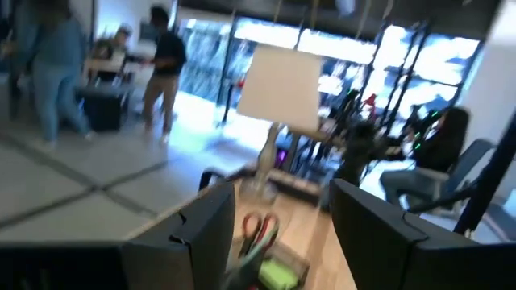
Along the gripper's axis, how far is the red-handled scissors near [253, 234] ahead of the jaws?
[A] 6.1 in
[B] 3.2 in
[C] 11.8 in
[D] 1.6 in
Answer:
C
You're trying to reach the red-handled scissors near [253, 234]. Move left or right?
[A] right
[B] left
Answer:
B
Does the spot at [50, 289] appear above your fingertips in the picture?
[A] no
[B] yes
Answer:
A
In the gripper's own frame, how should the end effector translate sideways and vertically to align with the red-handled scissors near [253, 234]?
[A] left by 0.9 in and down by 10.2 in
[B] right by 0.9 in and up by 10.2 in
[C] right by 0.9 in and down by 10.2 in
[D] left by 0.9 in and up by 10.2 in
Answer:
A
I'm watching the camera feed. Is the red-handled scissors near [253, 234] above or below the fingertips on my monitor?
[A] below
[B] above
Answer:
A
